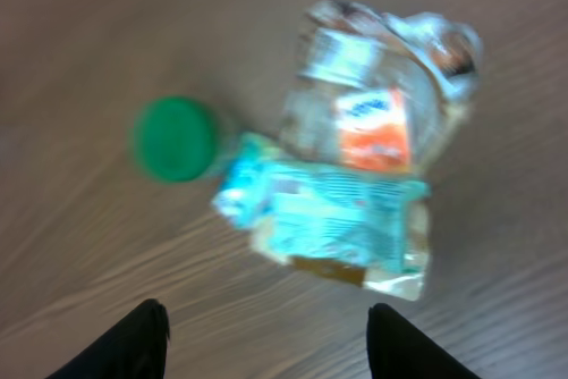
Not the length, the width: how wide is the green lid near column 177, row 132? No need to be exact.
About 0.06 m.
